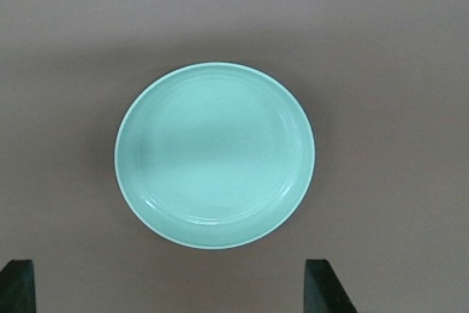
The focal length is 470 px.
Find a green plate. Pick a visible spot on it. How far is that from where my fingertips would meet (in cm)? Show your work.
Where the fingertips would meet: at (170, 270), depth ~ 16.4 cm
Green plate: at (215, 154), depth ~ 47.9 cm
Forward = object depth - fingertip depth = 47.9 - 16.4 = 31.5 cm
Right of the fingertips ~ 2.7 cm
Down from the fingertips ~ -0.1 cm
Straight-line distance = sqrt(forward**2 + right**2 + down**2) = sqrt(31.5**2 + 2.7**2 + (-0.1)**2) = 31.6 cm
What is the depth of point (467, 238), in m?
0.519
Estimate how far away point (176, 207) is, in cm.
48.6
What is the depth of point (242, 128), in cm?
47.3
